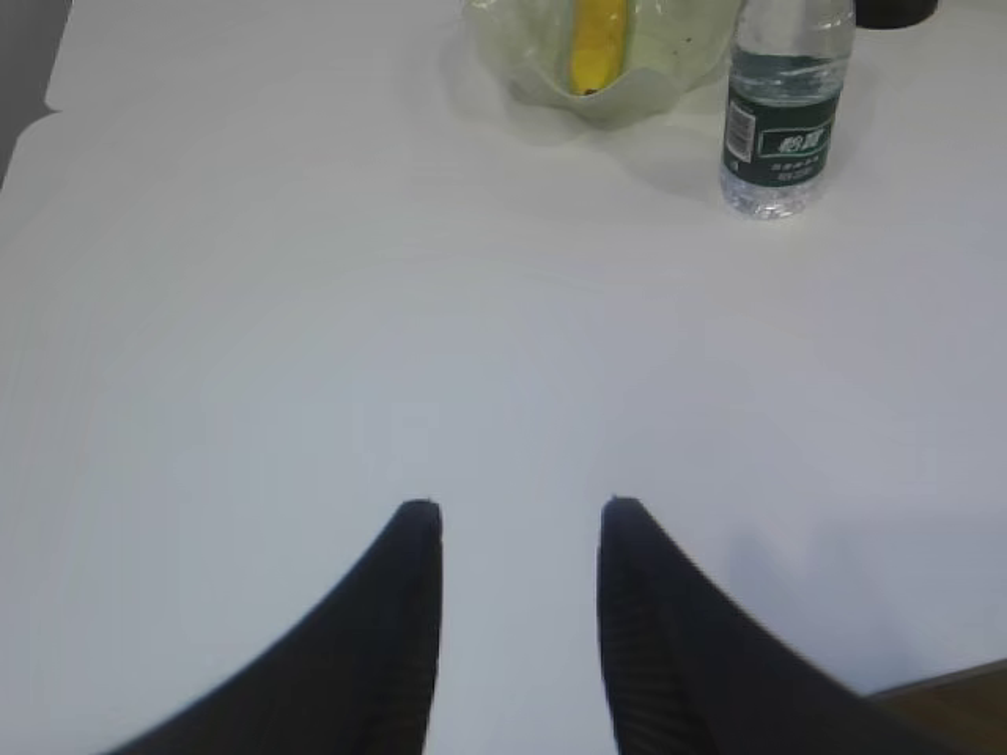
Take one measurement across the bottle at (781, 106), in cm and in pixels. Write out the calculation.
True size ≈ 5.9 cm
Endpoints: (725, 101), (836, 112)
Apparent size = √((836 − 725)² + (112 − 101)²) = 112 px
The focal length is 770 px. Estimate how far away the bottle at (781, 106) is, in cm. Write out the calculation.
Depth = focal length × true size / apparent size = 770 × 5.9 / 112 = 40.6 cm
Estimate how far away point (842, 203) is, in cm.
47.2
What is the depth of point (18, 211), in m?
0.583
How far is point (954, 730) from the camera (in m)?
0.296
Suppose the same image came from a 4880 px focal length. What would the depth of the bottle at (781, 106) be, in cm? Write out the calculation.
Depth = focal length × true size / apparent size = 4880 × 5.9 / 112 = 257.1 cm
